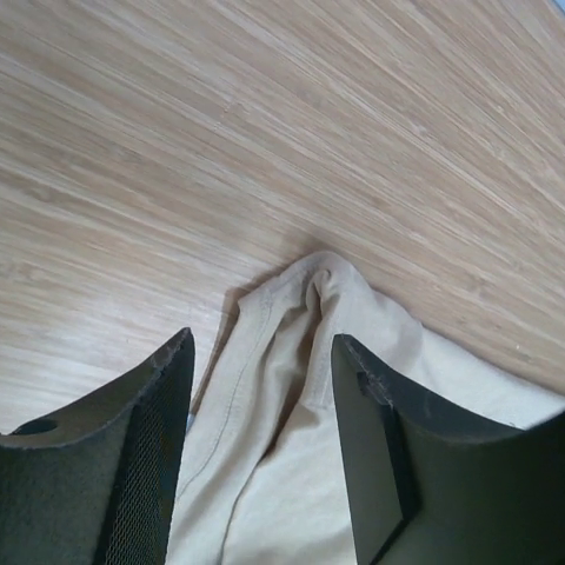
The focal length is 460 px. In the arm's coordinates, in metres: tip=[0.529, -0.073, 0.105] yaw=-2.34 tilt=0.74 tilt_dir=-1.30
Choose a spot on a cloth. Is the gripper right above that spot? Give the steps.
Cloth: at (260, 493)
Where the gripper would land: (194, 282)
Offset right in the picture ≈ 0.036 m
Offset up in the picture ≈ -0.136 m
Picture right, in the arm's axes = (cos(yaw), sin(yaw)) = (cos(-2.34), sin(-2.34)) = (-0.696, -0.718)
Picture up, in the arm's axes = (-sin(yaw), cos(yaw)) = (0.718, -0.696)
Move = offset right × picture right + offset up × picture up = 0.036 × (-0.696, -0.718) + (-0.136) × (0.718, -0.696) = (-0.123, 0.069) m
Target = tip + move = (0.529, -0.073) + (-0.123, 0.069) = (0.406, -0.004) m
Length of the move = √((-0.123)² + 0.069²) = 0.141 m
Lined up (within 0.02 m)? 0.141 ≥ 0.02, so no
